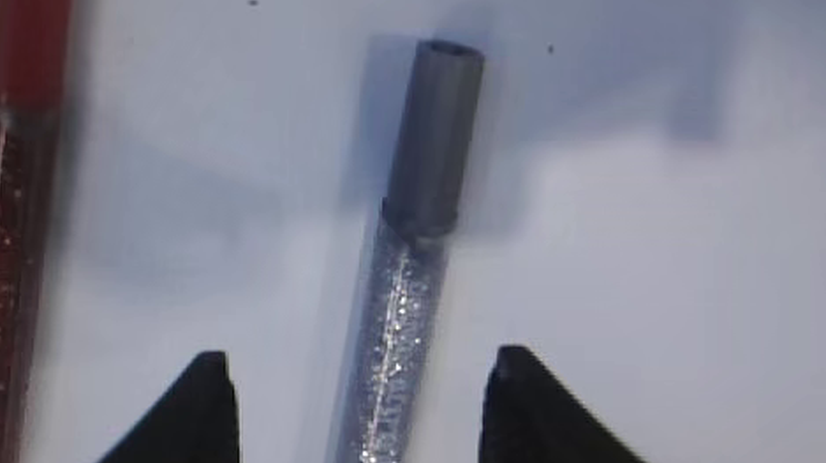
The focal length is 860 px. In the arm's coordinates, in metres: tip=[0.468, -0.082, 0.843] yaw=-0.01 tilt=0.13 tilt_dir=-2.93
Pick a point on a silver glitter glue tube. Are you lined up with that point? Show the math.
Silver glitter glue tube: at (398, 333)
Where the gripper would land: (378, 238)
Error right in the image ≈ 0.004 m
Error up in the image ≈ -0.018 m
Image right, in the arm's axes = (cos(yaw), sin(yaw)) = (cos(-0.01), sin(-0.01)) = (1.000, -0.010)
Image up, in the arm's axes = (-sin(yaw), cos(yaw)) = (0.010, 1.000)
Move = error right · image right + error up · image up = 0.004 · (1.000, -0.010) + (-0.018) · (0.010, 1.000) = (0.004, -0.018) m
New position = tip + move = (0.468, -0.082) + (0.004, -0.018) = (0.472, -0.100) m
Distance to move = √(0.004² + (-0.018)²) = 0.018 m
Lined up (within 0.02 m)? 0.018 < 0.02, so yes
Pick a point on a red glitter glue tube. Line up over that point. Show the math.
Red glitter glue tube: at (9, 208)
Where the gripper would land: (378, 238)
Error right in the image ≈ -0.068 m
Error up in the image ≈ 0.003 m
Image right, in the arm's axes = (cos(yaw), sin(yaw)) = (cos(-0.01), sin(-0.01)) = (1.000, -0.010)
Image up, in the arm's axes = (-sin(yaw), cos(yaw)) = (0.010, 1.000)
Move = error right · image right + error up · image up = -0.068 · (1.000, -0.010) + 0.003 · (0.010, 1.000) = (-0.068, 0.004) m
New position = tip + move = (0.468, -0.082) + (-0.068, 0.004) = (0.400, -0.078) m
Distance to move = √((-0.068)² + 0.004²) = 0.068 m
Already lined up (within 0.02 m)? 0.068 ≥ 0.02, so no
